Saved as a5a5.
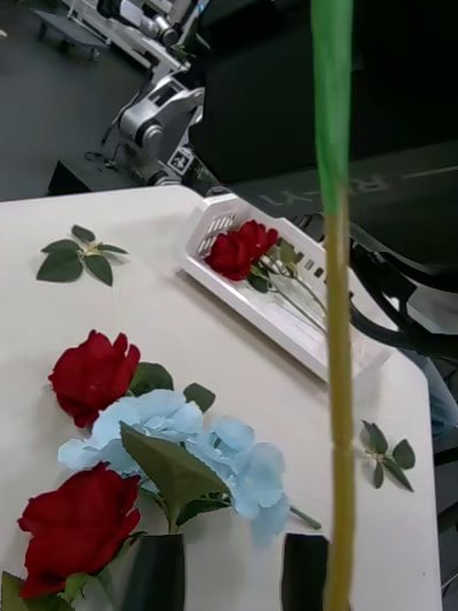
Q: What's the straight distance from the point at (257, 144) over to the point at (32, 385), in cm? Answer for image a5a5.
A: Approximately 37.2 cm.
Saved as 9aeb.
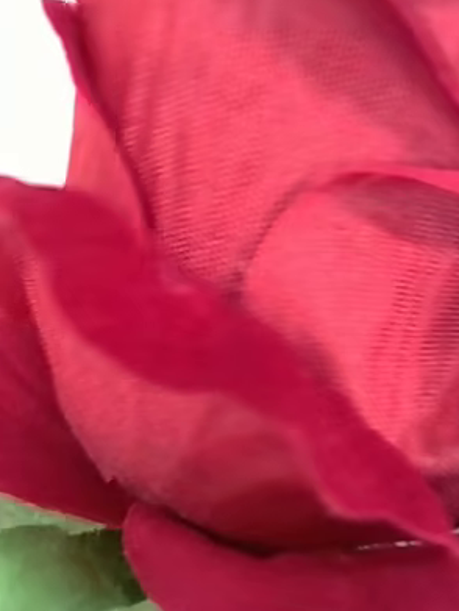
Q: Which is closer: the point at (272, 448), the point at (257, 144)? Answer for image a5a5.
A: The point at (257, 144).
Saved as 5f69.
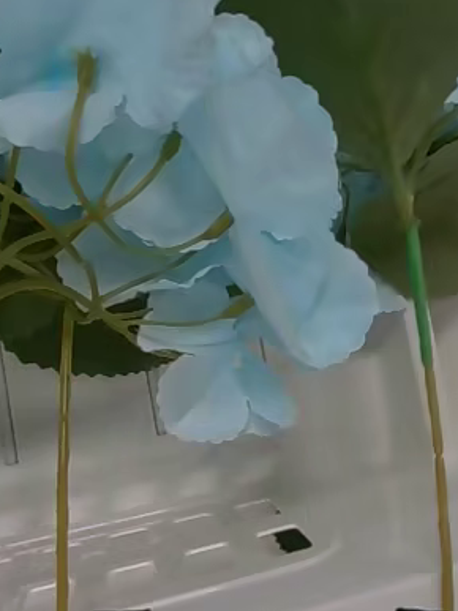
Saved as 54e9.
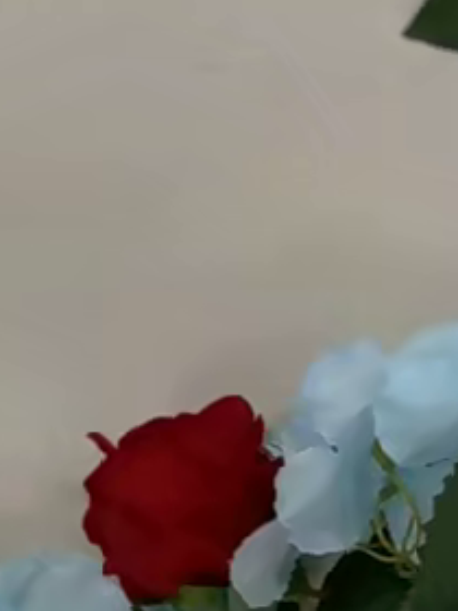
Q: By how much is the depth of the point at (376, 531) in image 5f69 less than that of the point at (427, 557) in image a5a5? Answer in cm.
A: 32.2 cm.
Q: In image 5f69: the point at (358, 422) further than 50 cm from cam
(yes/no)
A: No.
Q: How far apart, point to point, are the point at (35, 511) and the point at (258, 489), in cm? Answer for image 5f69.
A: Approximately 9.1 cm.
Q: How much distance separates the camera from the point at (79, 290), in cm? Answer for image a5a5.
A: Approximately 55.5 cm.
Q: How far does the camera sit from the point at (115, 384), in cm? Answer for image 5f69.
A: Approximately 26.9 cm.
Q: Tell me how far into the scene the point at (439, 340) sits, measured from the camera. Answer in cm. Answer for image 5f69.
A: Approximately 30.4 cm.
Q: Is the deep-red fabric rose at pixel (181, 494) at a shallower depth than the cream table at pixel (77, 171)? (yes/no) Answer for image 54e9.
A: Yes.
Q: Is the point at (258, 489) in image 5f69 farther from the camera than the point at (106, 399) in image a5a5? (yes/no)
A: No.
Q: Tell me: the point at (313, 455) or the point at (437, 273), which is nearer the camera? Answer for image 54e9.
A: The point at (313, 455).
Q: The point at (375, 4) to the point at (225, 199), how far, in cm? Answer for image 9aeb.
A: Approximately 4.2 cm.
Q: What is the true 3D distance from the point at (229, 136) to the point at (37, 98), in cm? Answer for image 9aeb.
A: Approximately 10.5 cm.
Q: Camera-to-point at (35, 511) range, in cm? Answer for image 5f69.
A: Approximately 25.1 cm.
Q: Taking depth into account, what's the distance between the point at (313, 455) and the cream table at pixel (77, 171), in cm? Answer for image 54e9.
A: Approximately 19.7 cm.
